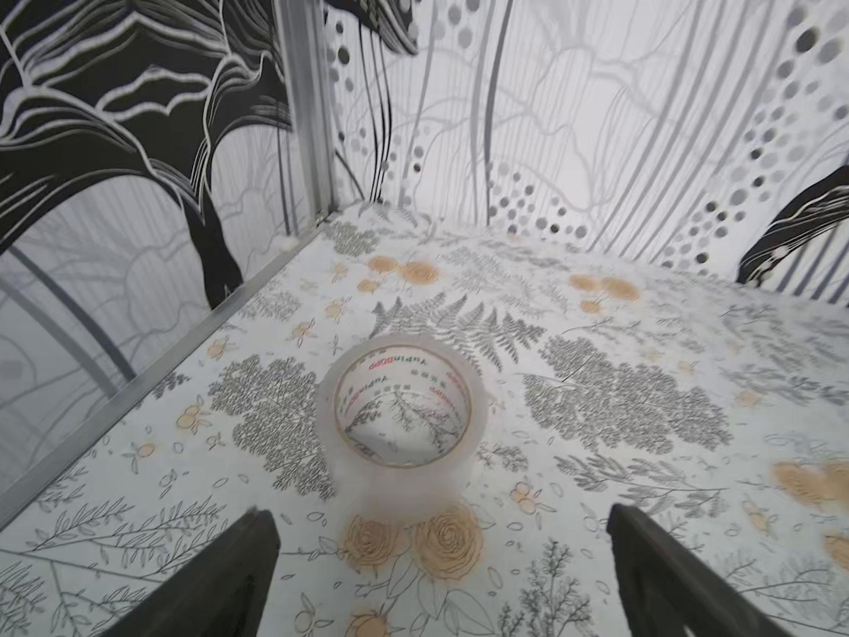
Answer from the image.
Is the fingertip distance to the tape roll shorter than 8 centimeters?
no
